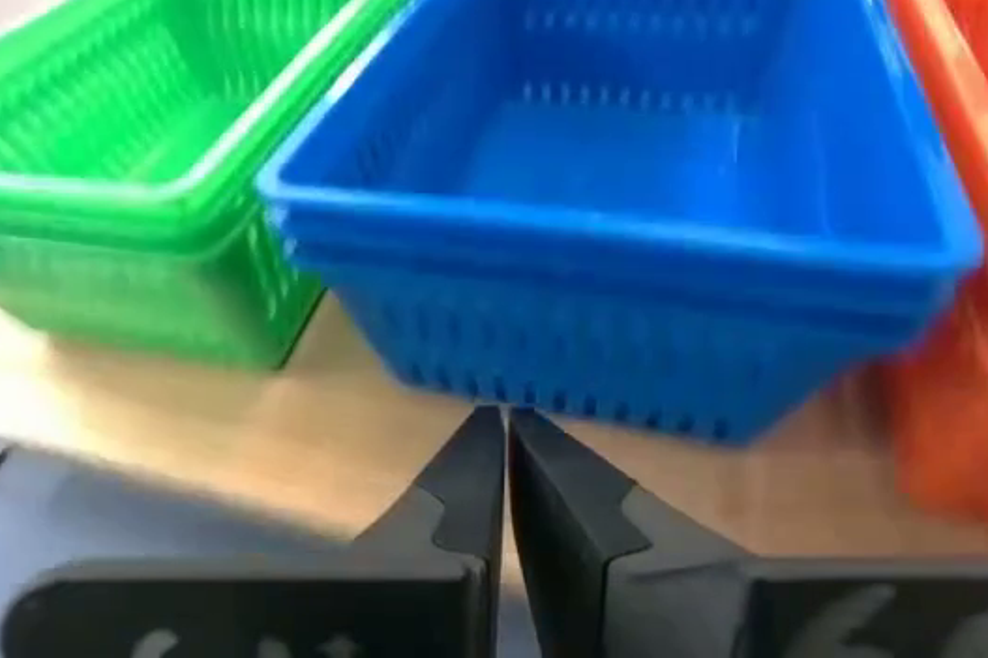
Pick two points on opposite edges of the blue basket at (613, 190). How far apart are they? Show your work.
Physical size: about 11.6 cm
Edges: (272, 212), (968, 212)
Size in pixels = 968 - 272 = 696 px
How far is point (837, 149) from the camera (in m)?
0.14
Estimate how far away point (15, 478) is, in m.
0.21
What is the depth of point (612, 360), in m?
0.13
